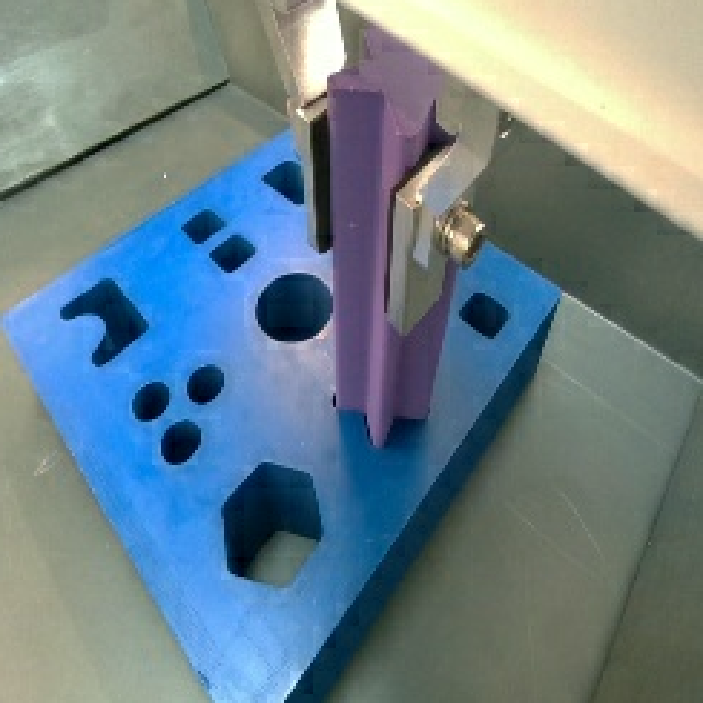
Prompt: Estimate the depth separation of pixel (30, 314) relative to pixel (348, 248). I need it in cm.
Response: 9.8 centimetres.

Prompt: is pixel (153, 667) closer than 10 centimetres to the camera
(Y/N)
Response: N.

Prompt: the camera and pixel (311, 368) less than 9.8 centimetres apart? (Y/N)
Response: N.

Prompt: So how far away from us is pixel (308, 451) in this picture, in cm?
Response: 20.3 centimetres.

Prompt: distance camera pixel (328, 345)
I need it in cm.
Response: 23.6 centimetres.

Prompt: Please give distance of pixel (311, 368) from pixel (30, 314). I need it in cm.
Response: 16.4 centimetres.

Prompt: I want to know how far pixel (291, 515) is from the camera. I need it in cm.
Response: 22.3 centimetres.

